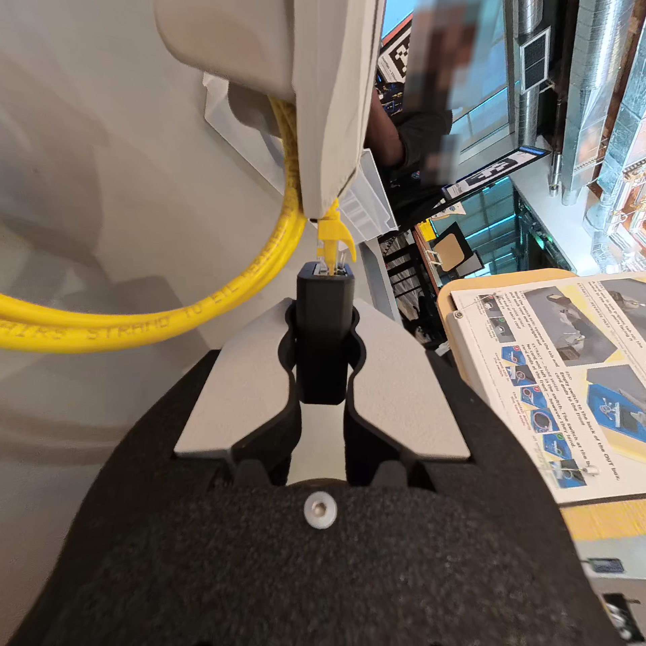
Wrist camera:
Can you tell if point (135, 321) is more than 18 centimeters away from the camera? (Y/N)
N
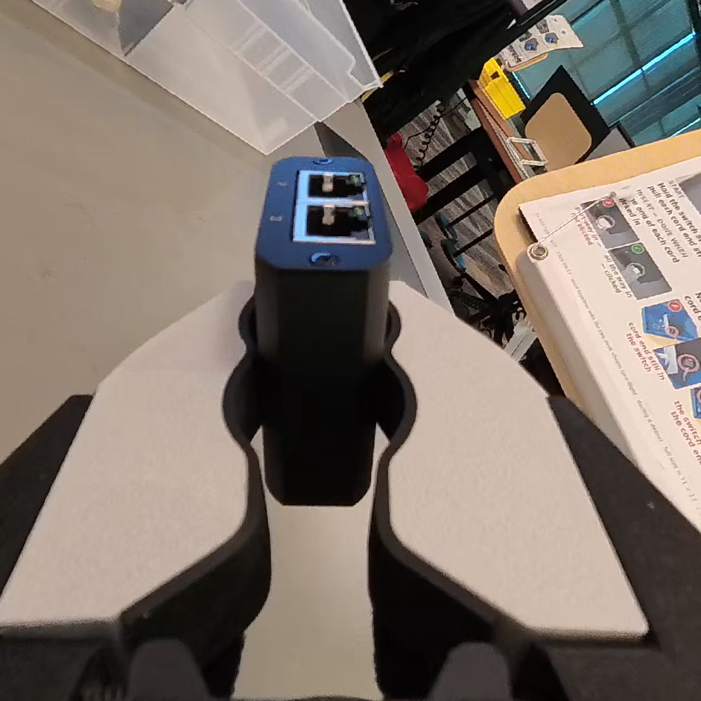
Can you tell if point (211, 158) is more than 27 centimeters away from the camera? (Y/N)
Y
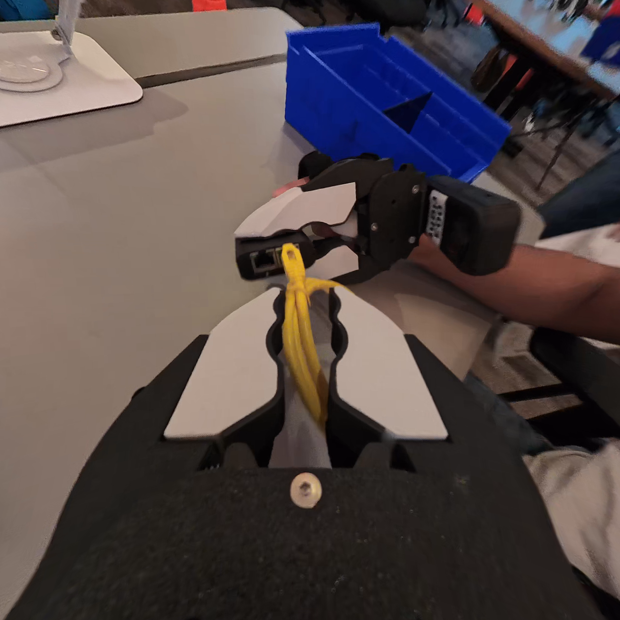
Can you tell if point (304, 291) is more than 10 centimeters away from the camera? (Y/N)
Y
